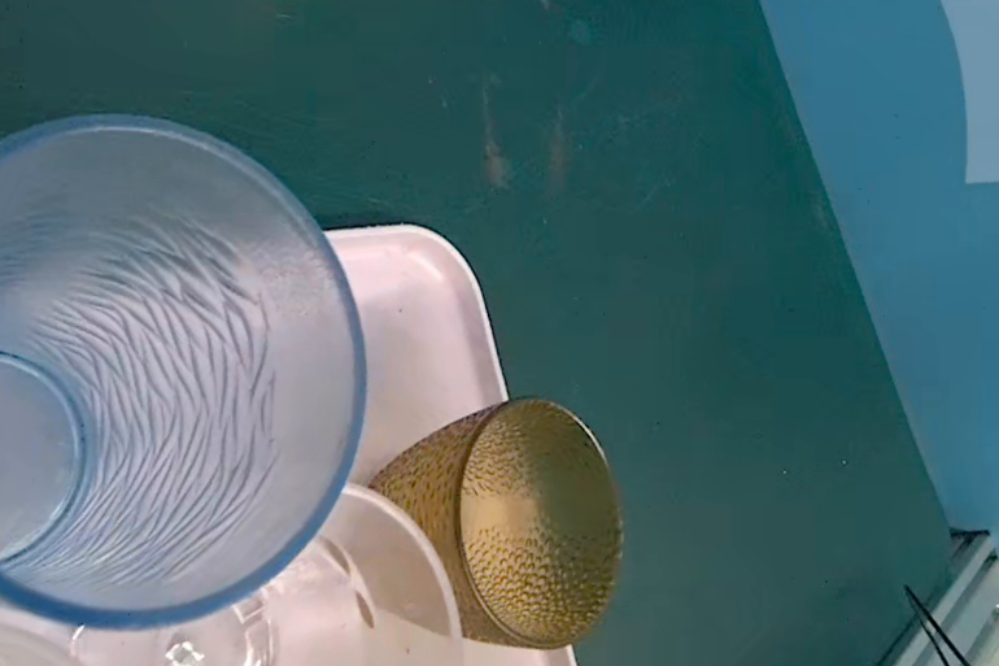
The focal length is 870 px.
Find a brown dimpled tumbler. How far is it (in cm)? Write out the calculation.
Pixel: (511, 493)
Edge pixels: (457, 422), (590, 631)
Apparent size = sqrt((590 - 457)^2 + (631 - 422)^2) = 248 px
Actual size: about 7.5 cm
Distance from the camera = focal length * actual size / apparent size = 870 * 7.5 / 248 = 26.3 cm
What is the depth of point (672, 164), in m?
0.519
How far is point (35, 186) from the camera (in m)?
0.151
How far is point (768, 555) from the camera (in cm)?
48.1
